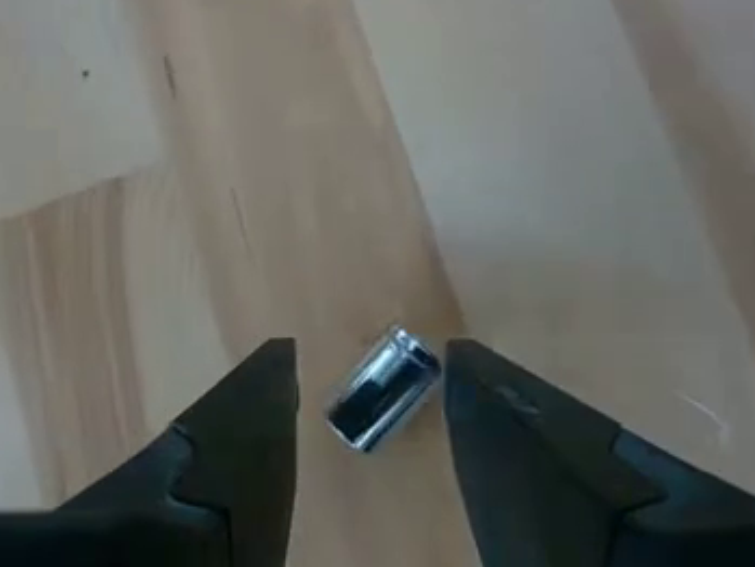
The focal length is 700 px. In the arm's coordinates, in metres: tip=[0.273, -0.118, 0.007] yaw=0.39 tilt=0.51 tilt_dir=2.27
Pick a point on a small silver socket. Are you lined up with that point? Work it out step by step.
Small silver socket: pixel (383, 392)
Spot straight below the gripper: (377, 365)
Offset right in the image ≈ 0.001 m
Offset up in the image ≈ -0.005 m
Image right, in the arm's axes = (cos(yaw), sin(yaw)) = (cos(0.39), sin(0.39)) = (0.925, 0.380)
Image up, in the arm's axes = (-sin(yaw), cos(yaw)) = (-0.380, 0.925)
Move = offset right × image right + offset up × image up = 0.001 × (0.925, 0.380) + (-0.005) × (-0.380, 0.925) = (0.003, -0.004) m
Target = tip + move = (0.273, -0.118) + (0.003, -0.004) = (0.276, -0.122) m
Length of the move = √(0.003² + (-0.004)²) = 0.005 m
Lined up (within 0.02 m)? 0.005 < 0.02, so yes
